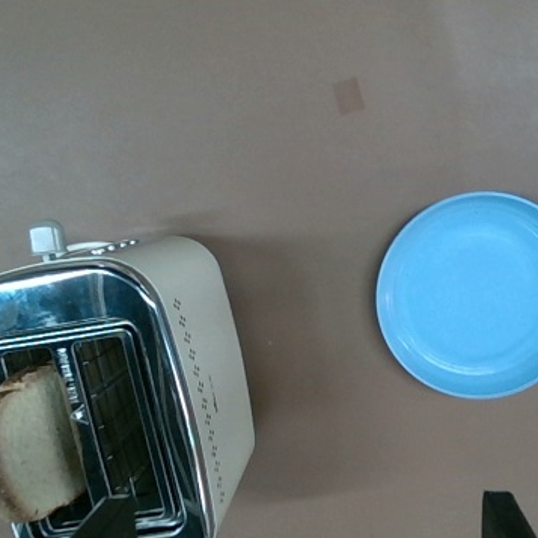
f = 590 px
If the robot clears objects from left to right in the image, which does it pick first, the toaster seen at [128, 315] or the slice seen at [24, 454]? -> the slice
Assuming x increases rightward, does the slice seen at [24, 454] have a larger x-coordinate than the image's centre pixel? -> no
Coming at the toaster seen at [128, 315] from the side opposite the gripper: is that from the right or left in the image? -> left
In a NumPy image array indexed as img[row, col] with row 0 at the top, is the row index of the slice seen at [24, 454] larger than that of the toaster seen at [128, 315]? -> yes
